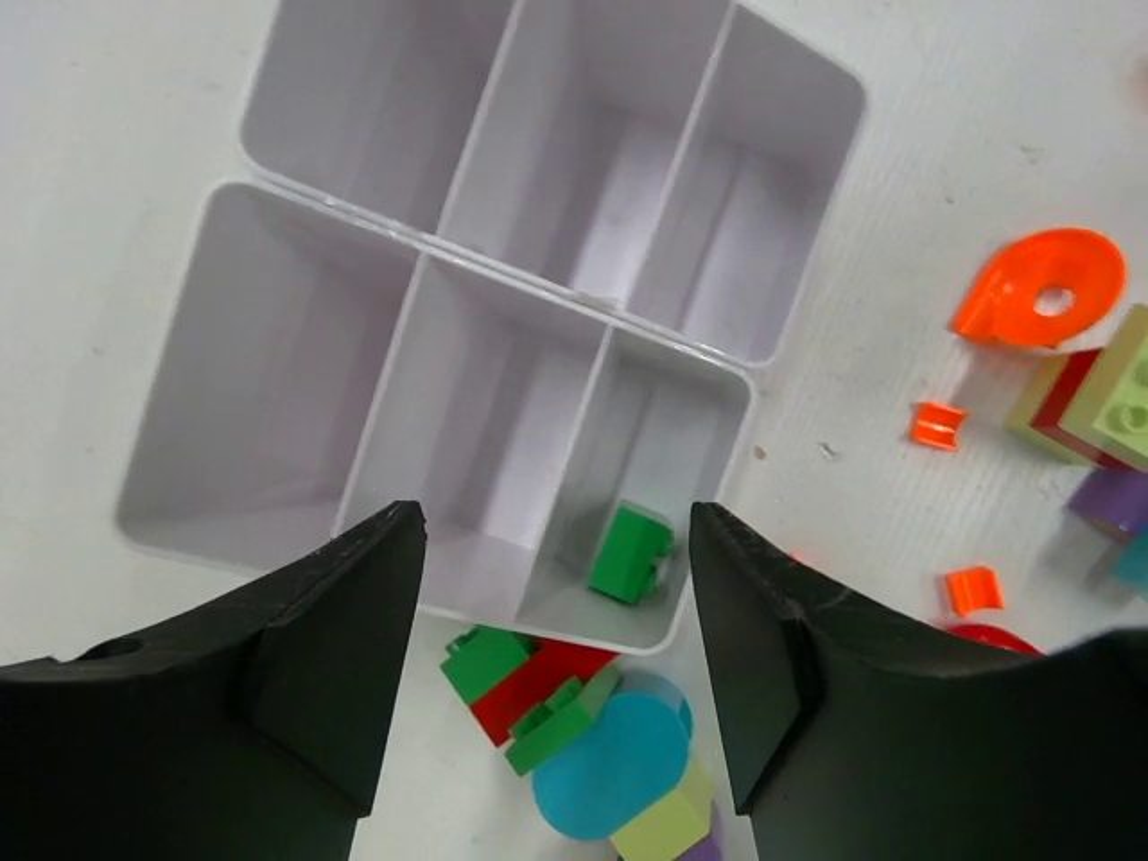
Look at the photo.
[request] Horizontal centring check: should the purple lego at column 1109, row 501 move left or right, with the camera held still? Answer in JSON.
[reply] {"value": "left"}
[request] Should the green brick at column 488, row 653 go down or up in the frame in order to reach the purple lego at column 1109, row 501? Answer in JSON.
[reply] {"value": "up"}
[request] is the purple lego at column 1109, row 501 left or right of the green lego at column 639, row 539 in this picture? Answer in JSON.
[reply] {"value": "right"}
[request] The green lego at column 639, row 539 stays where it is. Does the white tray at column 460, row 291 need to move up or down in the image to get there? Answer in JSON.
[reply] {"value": "down"}
